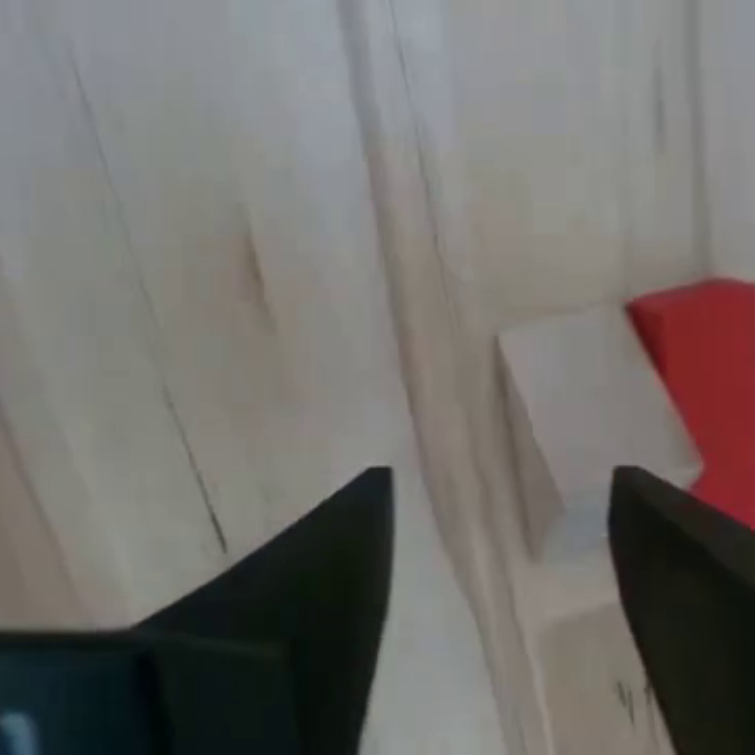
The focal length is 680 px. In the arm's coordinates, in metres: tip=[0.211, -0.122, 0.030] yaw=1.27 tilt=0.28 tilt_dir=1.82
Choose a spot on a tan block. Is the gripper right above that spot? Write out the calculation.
Tan block: at (588, 428)
Going straight down, the gripper lands at: (449, 433)
Gap right in the picture ≈ 0.025 m
Gap up in the picture ≈ 0.004 m
Picture right, in the arm's axes = (cos(yaw), sin(yaw)) = (cos(1.27), sin(1.27)) = (0.296, 0.955)
Picture up, in the arm's axes = (-sin(yaw), cos(yaw)) = (-0.955, 0.296)
Move = gap right * picture right + gap up * picture up = 0.025 * (0.296, 0.955) + 0.004 * (-0.955, 0.296) = (0.004, 0.025) m
New position = tip + move = (0.211, -0.122) + (0.004, 0.025) = (0.215, -0.097) m
Length of the move = sqrt(0.004^2 + 0.025^2) = 0.025 m
Lined up (within 0.02 m)? 0.025 >= 0.02, so no
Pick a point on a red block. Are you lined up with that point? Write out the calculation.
Red block: at (707, 389)
Going straight down, the gripper lands at: (449, 433)
Gap right in the picture ≈ 0.051 m
Gap up in the picture ≈ 0.011 m
Picture right, in the arm's axes = (cos(yaw), sin(yaw)) = (cos(1.27), sin(1.27)) = (0.296, 0.955)
Picture up, in the arm's axes = (-sin(yaw), cos(yaw)) = (-0.955, 0.296)
Move = gap right * picture right + gap up * picture up = 0.051 * (0.296, 0.955) + 0.011 * (-0.955, 0.296) = (0.005, 0.052) m
New position = tip + move = (0.211, -0.122) + (0.005, 0.052) = (0.216, -0.070) m
Length of the move = sqrt(0.005^2 + 0.052^2) = 0.052 m
Lined up (within 0.02 m)? 0.052 >= 0.02, so no
